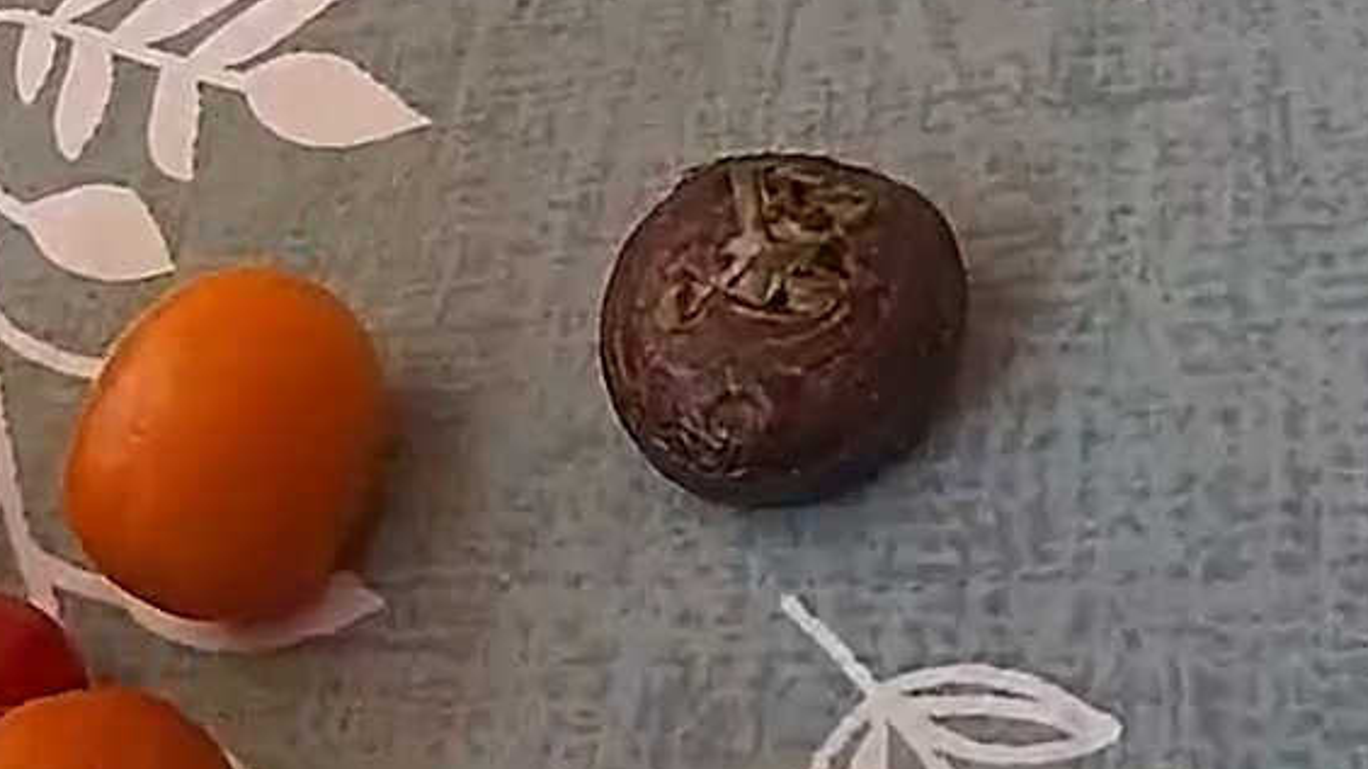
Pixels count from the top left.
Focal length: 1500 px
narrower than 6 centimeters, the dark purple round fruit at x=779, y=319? Yes.
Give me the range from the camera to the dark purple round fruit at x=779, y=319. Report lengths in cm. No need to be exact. 14
